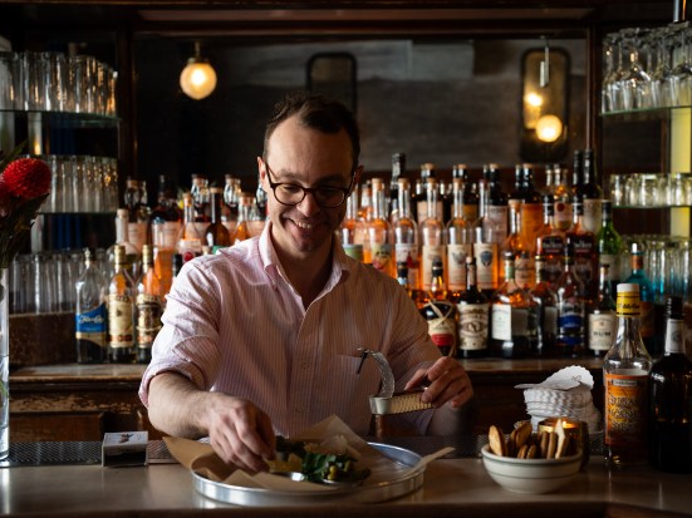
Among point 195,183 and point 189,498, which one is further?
point 195,183

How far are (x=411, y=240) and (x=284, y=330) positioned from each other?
1372mm

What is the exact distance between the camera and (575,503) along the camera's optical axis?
4.86 ft

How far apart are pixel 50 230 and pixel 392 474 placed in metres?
2.45

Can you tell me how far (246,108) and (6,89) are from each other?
98 centimetres

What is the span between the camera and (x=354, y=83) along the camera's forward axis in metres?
4.11

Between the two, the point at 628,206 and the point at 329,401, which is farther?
the point at 628,206

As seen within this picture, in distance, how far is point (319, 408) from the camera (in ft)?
7.22

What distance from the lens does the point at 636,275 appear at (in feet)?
11.4

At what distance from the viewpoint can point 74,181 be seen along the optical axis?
137 inches

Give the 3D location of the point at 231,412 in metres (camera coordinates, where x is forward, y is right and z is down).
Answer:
(1.43, -0.17, 0.22)

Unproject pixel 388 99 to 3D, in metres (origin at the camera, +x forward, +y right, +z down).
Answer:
(4.12, 0.18, -0.67)

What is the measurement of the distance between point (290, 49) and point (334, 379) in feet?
7.04

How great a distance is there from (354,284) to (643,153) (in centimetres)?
193

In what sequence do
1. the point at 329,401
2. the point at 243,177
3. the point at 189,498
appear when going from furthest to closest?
1. the point at 243,177
2. the point at 329,401
3. the point at 189,498

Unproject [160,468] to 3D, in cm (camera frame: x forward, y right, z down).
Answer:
(168, -32, 36)

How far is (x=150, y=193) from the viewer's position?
3952 mm

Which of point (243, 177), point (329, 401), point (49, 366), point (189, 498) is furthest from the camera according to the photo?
point (243, 177)

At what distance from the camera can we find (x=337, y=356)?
7.29 feet

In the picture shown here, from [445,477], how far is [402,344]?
0.73 m

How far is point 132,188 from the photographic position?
352cm

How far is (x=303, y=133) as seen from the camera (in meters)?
2.04
